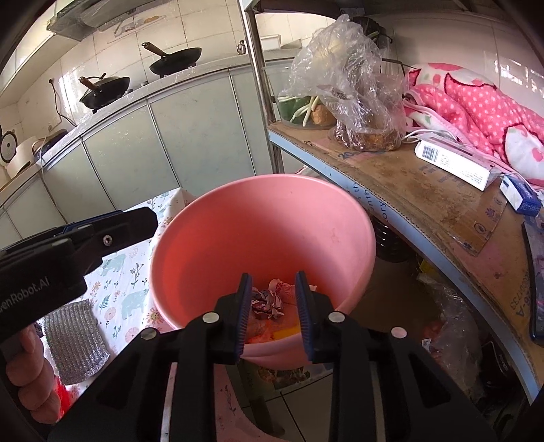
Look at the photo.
The pink plastic basin near (x=264, y=225) appears at a camera distance of 31.0 cm.
The range from the camera to the crumpled dark wrapper near (x=266, y=300) is 33.9 cm.
The distance from the camera to the point at (x=368, y=256) is 15.2 cm.
Along the camera's viewing axis, the point at (x=369, y=181) is 23.8 cm out.
The range offset of the point at (x=348, y=68) beyond the point at (x=286, y=347) is 11.8 cm.
The distance from the camera to the point at (x=218, y=358) is 6.4 cm.
Measured point to point, the crumpled dark wrapper near (x=266, y=300) and the pink plastic basin near (x=264, y=225) are 13.1 cm apart.
